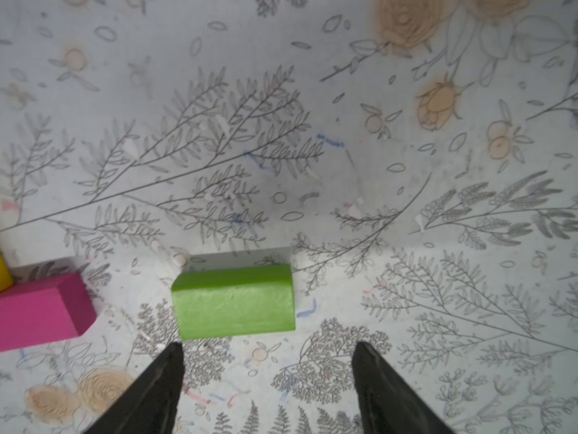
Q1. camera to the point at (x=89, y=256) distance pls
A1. Roughly 0.121 m

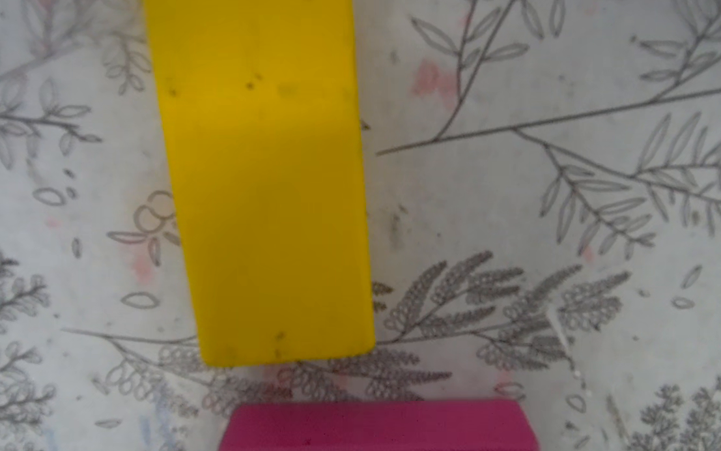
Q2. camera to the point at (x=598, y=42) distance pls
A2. Roughly 0.079 m

